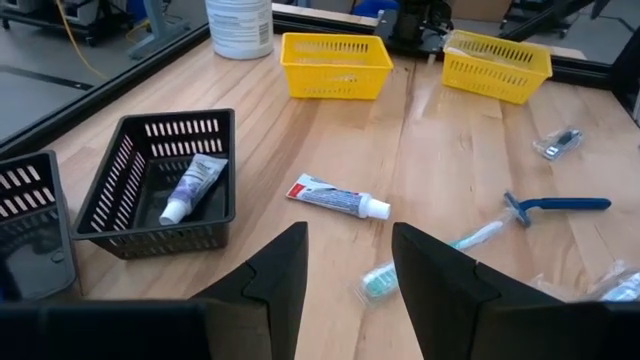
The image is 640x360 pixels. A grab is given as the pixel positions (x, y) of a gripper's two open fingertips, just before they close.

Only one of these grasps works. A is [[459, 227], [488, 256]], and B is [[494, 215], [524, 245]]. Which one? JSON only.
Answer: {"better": "A", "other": "slips"}

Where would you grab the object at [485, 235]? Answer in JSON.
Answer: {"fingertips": [[468, 225], [493, 249]]}

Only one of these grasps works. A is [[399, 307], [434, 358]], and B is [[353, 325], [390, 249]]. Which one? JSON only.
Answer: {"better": "B", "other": "misses"}

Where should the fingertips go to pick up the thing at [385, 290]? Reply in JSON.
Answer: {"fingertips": [[363, 267], [394, 309]]}

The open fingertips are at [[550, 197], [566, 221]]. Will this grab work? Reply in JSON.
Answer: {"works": true}

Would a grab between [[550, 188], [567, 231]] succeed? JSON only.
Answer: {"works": true}

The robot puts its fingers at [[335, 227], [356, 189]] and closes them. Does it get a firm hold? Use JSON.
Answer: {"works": true}

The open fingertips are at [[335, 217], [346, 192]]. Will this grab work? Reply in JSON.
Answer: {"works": true}

